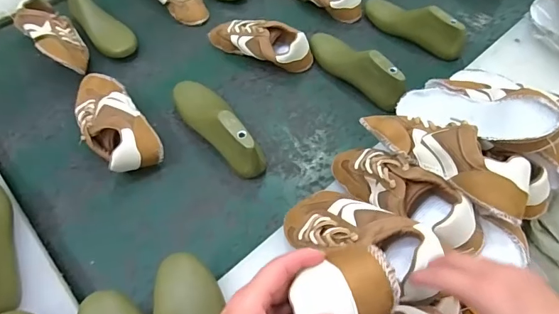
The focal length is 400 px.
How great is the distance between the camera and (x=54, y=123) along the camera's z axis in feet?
2.615

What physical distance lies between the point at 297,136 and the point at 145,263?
33.1 cm

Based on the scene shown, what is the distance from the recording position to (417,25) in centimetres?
83.9

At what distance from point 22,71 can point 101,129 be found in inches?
12.91

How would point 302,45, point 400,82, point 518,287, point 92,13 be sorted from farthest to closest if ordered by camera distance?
point 92,13, point 302,45, point 400,82, point 518,287

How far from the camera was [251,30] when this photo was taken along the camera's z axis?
2.762ft

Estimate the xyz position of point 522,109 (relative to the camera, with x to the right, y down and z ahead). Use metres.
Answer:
(0.307, -0.060, 0.482)

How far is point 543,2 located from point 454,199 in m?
0.559

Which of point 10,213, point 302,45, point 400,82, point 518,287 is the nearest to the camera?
point 518,287

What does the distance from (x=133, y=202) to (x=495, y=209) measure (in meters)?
0.548

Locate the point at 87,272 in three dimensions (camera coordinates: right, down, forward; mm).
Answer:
(-282, 170, 625)

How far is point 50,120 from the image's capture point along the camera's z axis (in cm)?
80.3

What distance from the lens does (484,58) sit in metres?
0.796

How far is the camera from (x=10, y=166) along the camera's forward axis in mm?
751

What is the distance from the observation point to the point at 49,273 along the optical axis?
0.587 m

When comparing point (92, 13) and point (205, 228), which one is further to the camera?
point (92, 13)

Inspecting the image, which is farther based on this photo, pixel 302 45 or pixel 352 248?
pixel 302 45

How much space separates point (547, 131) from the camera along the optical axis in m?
0.453

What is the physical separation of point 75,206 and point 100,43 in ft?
1.266

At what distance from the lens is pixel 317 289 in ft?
1.006

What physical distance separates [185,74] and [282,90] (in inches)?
8.58

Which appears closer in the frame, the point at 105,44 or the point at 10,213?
the point at 10,213

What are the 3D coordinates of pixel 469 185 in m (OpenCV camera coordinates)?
(0.231, 0.035, 0.473)
